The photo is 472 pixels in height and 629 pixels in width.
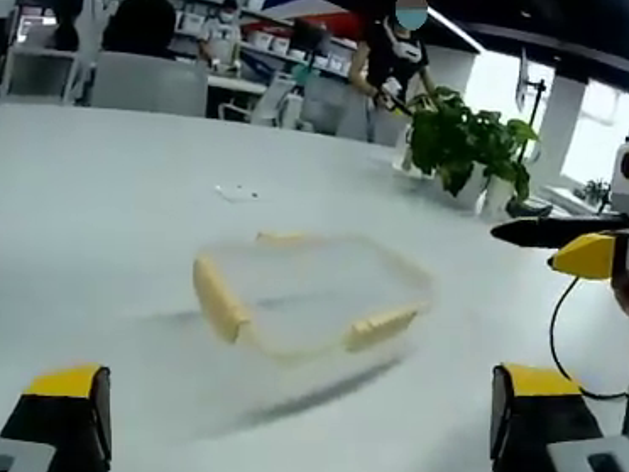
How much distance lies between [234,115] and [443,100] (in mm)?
2575

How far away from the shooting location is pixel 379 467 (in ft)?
0.63

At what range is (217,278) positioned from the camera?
208 millimetres

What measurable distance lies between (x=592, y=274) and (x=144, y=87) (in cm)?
145.7

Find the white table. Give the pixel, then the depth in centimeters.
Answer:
(41,234), 29.2 centimeters

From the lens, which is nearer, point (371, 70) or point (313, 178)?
point (313, 178)

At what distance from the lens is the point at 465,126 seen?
0.79m

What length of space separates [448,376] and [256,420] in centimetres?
17.6

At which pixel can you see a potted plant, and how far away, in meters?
(464, 141), 0.768 meters

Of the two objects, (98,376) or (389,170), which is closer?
(98,376)

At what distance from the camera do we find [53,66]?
4.284ft

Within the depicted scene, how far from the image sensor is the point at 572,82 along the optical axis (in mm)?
4126

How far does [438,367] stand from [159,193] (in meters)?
0.41

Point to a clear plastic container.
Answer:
(315, 291)

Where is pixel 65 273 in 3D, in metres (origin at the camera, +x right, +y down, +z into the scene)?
(-0.219, 0.038, 0.260)

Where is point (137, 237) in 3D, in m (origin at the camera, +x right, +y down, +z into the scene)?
(-0.189, 0.005, 0.352)

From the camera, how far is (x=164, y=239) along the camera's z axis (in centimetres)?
36.8

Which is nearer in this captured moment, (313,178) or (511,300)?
(511,300)

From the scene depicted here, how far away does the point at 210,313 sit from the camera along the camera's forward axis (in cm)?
20.7

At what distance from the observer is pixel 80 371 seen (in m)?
0.09
